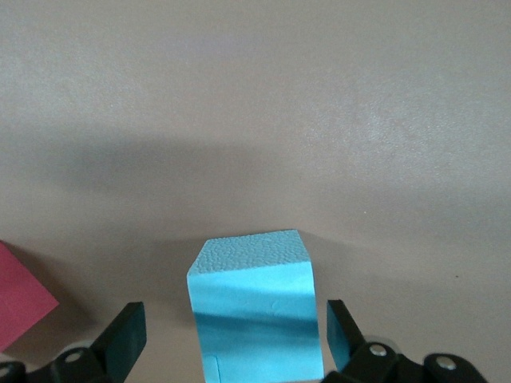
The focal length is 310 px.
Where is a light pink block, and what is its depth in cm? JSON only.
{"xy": [25, 301], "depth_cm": 19.3}
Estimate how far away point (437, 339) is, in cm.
20.7
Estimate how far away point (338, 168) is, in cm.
19.0
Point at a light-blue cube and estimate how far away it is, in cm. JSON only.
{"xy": [251, 282], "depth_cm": 14.3}
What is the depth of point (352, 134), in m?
0.19
